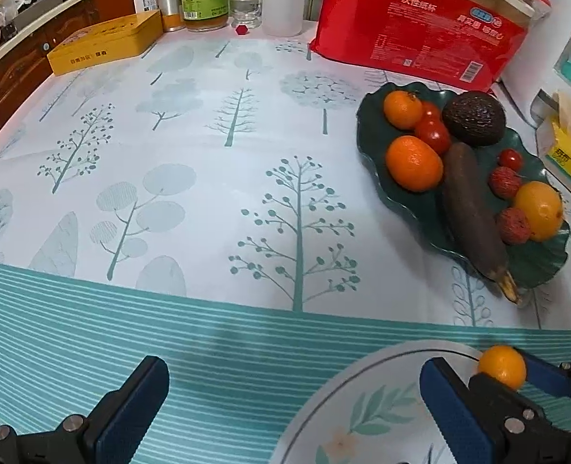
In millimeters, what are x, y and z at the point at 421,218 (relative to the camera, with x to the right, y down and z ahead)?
(94, -12, 193)

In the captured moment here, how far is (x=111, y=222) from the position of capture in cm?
19.9

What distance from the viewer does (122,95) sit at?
28.9cm

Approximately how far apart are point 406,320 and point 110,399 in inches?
6.60

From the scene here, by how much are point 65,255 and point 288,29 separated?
0.408m

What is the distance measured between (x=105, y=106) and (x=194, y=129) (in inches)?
5.39

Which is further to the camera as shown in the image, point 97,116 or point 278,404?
point 97,116

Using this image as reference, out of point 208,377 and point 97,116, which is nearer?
point 208,377

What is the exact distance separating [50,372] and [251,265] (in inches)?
6.26

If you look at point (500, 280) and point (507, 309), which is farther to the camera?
point (507, 309)

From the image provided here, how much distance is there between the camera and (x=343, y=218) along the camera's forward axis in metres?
0.211

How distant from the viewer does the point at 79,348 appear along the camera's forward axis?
14.9 cm

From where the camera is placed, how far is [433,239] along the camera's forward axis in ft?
0.589

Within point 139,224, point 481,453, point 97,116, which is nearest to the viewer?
point 481,453

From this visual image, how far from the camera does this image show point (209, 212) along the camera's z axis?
206 mm

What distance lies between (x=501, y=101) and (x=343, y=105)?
322 millimetres

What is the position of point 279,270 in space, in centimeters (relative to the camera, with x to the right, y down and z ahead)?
(-0.4, 2.4, 18.7)

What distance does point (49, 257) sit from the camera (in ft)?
0.591

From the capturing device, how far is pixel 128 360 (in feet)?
0.490

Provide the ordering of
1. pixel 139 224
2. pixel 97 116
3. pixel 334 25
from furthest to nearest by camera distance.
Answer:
1. pixel 334 25
2. pixel 97 116
3. pixel 139 224

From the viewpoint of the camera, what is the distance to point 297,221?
207 mm

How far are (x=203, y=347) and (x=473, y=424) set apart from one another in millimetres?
142

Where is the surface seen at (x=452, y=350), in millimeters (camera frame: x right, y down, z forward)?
(111, 74, 164)
